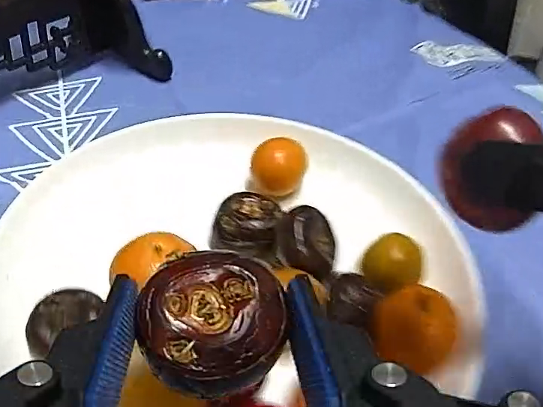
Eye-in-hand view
Input: Which is nearer to us in this shot, the chestnut at x=210, y=311 or the white oval plate?
Output: The chestnut
Input: Teleop here, how wide is the chestnut at x=210, y=311 so I can set the jaws? Roughly is fine.
Output: 4 cm
Input: The orange at x=414, y=321 and the dark brown round fruit at x=306, y=243: which one is nearer to the camera?
Output: The orange
